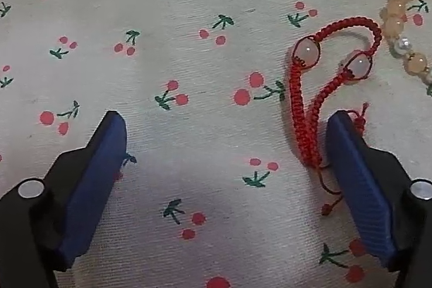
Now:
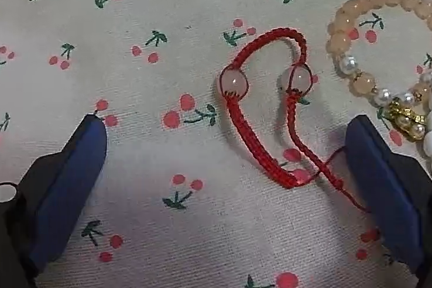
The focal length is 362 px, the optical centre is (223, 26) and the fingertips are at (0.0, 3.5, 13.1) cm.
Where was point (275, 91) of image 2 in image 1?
[337, 68]
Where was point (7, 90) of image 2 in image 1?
[73, 78]
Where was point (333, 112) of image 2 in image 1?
[392, 88]
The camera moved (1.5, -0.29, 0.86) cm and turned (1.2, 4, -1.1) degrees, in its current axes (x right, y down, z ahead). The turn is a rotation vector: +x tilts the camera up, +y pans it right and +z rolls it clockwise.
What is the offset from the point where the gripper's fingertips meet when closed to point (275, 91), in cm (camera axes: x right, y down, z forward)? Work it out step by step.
Match in image 1: (337, 68)
Lens distortion: too large to triangulate
Depth by eye ~ 12.5 cm
Right of the camera = (x - centre x) * depth / focal length = (275 - 223) * 12.5 / 362 = 1.8 cm
Down from the camera = (y - centre y) * depth / focal length = (91 - 26) * 12.5 / 362 = 2.2 cm
Offset = (right, down, depth) - fingertips = (1.8, 2.2, 12.5) - (0.0, 3.5, 13.1) = (1.8, -1.3, -0.6) cm
Between the fingers? maybe
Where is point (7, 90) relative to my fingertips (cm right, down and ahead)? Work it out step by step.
Match in image 1: (73, 78)
Lens distortion: too large to triangulate
Depth by eye ~ 12.5 cm
Right of the camera ~ -8.7 cm
Down from the camera ~ 2.6 cm
Offset = (right, down, depth) - fingertips = (-8.7, 2.6, 12.5) - (0.0, 3.5, 13.1) = (-8.7, -0.9, -0.6) cm
Between the fingers? no
